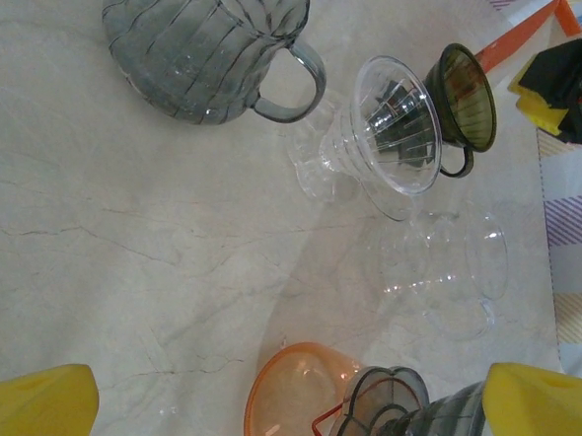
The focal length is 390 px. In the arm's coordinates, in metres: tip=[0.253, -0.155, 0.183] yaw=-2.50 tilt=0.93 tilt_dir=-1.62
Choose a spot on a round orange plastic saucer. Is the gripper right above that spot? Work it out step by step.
Round orange plastic saucer: at (292, 404)
Where the gripper would land: (98, 349)
Offset right in the image ~ 0.140 m
Offset up in the image ~ -0.047 m
Image right, in the arm's axes = (cos(yaw), sin(yaw)) = (cos(-2.50), sin(-2.50)) = (-0.801, -0.598)
Image up, in the arm's axes = (-sin(yaw), cos(yaw)) = (0.598, -0.801)
Move = offset right * image right + offset up * image up = 0.140 * (-0.801, -0.598) + (-0.047) * (0.598, -0.801) = (-0.140, -0.046) m
New position = tip + move = (0.253, -0.155) + (-0.140, -0.046) = (0.113, -0.201) m
Distance to move = sqrt((-0.140)**2 + (-0.046)**2) = 0.147 m
Lined up (within 0.02 m)? 0.147 >= 0.02, so no
